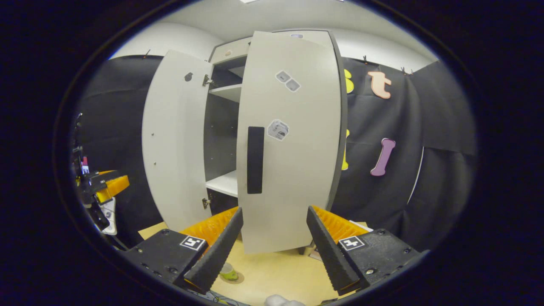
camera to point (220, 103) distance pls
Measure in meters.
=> approx. 0.543 meters
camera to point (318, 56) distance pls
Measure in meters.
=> approx. 0.264 meters
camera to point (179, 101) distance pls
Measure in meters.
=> approx. 0.328 meters
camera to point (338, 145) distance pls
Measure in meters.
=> approx. 0.324 meters
